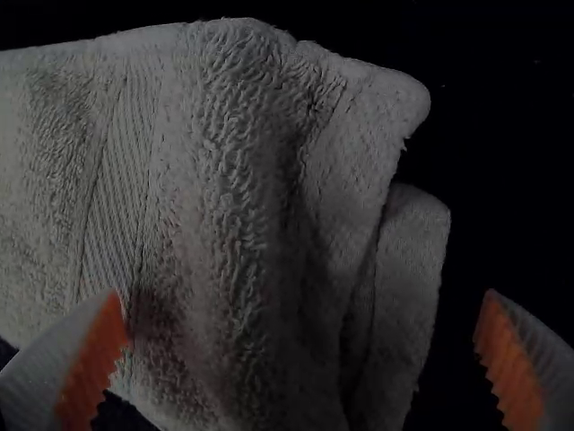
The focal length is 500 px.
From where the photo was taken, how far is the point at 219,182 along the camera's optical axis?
0.106 metres

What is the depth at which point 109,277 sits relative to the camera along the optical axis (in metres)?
0.122

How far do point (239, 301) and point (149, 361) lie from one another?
35mm

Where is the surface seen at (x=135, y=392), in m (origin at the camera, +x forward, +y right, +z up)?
(0.124, -0.044, -0.046)

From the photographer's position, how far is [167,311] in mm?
117

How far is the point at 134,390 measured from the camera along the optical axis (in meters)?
0.124

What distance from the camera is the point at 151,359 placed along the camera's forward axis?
0.121 m

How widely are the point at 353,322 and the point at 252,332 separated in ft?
0.079

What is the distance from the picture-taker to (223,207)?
0.106 metres

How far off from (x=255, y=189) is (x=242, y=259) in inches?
0.60

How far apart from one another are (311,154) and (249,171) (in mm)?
15

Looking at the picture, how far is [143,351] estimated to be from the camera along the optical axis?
0.399 ft

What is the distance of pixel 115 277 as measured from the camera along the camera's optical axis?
12.1cm

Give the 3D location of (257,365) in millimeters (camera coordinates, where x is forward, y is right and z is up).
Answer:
(109, -8, -32)
